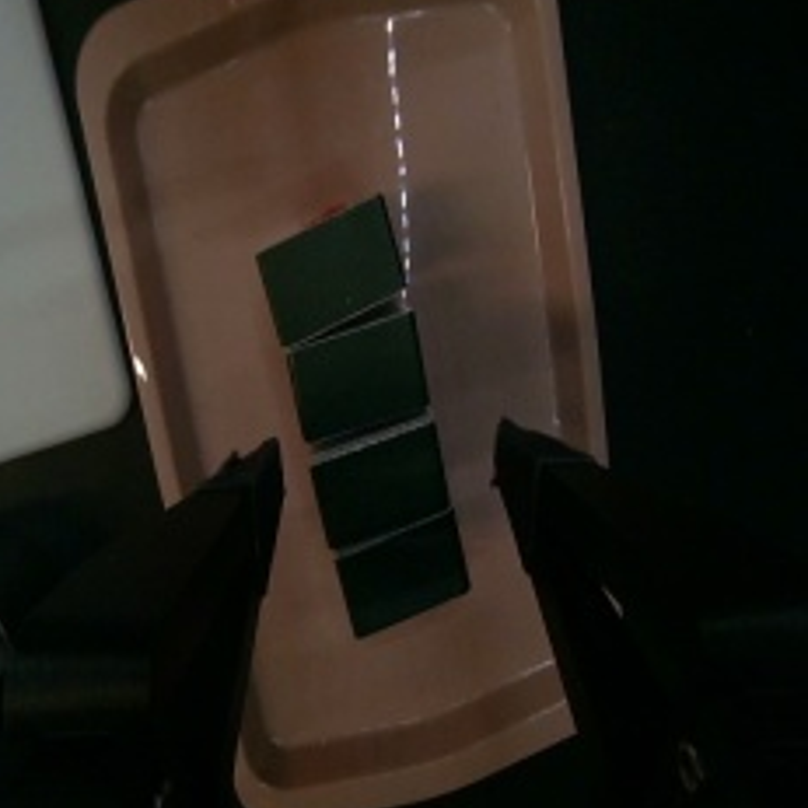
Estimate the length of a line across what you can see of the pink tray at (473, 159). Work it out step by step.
Real size: about 16.3 cm
Edge pixels: (142, 403), (597, 349)
Size in the image = sqrt((597 - 142)^2 + (403 - 349)^2) = 458 px
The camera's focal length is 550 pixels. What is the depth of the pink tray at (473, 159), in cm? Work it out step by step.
Depth = focal length * real size / size in the image = 550 * 16.3 / 458 = 19.6 cm
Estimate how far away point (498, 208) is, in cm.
19.9
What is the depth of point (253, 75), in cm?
18.6
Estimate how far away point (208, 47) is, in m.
0.181
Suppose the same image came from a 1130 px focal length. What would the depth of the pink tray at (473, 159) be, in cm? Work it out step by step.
Depth = focal length * real size / size in the image = 1130 * 16.3 / 458 = 40.2 cm
